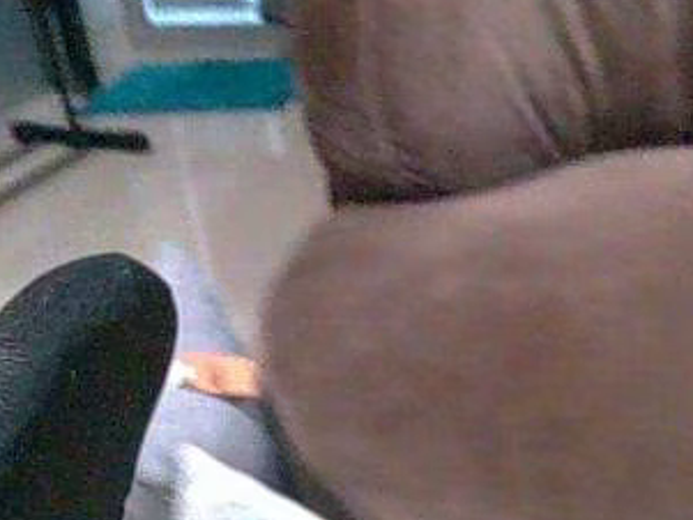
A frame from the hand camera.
[request] What's the range from the camera to pixel [385, 58], in millimetres?
[reply] 666 mm.
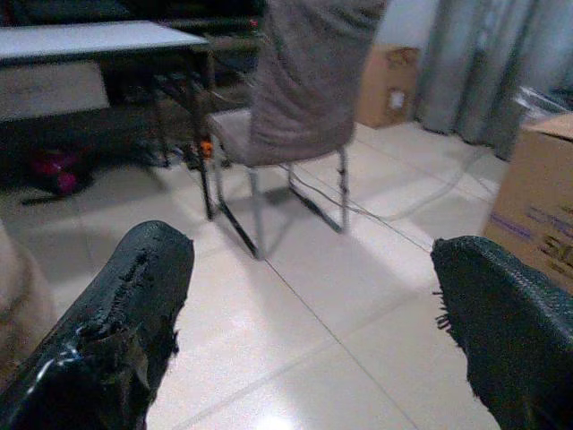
[request] What's the range from the camera to pixel [315, 13], in millimetres?
[reply] 862 mm.
